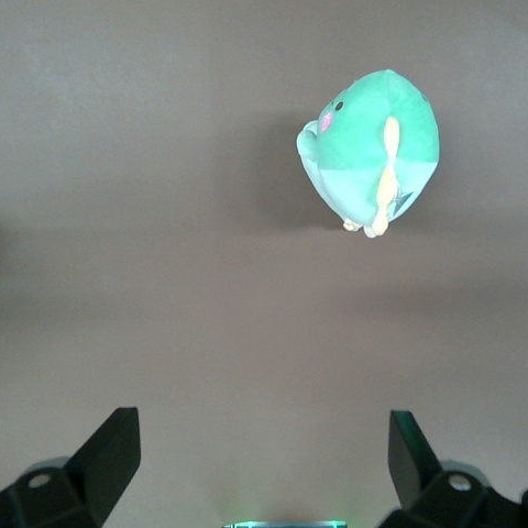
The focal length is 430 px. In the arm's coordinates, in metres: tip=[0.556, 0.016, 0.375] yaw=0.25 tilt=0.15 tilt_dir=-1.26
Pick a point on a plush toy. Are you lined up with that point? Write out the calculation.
Plush toy: at (371, 149)
Where the gripper would land: (281, 233)
Offset right in the image ≈ 0.073 m
Offset up in the image ≈ 0.100 m
Image right, in the arm's axes = (cos(yaw), sin(yaw)) = (cos(0.25), sin(0.25)) = (0.969, 0.247)
Image up, in the arm's axes = (-sin(yaw), cos(yaw)) = (-0.247, 0.969)
Move = offset right × image right + offset up × image up = 0.073 × (0.969, 0.247) + 0.100 × (-0.247, 0.969) = (0.046, 0.115) m
Goal = tip + move = (0.556, 0.016) + (0.046, 0.115) = (0.602, 0.131) m
Length of the move = √(0.046² + 0.115²) = 0.124 m
Lined up (within 0.02 m)? 0.124 ≥ 0.02, so no
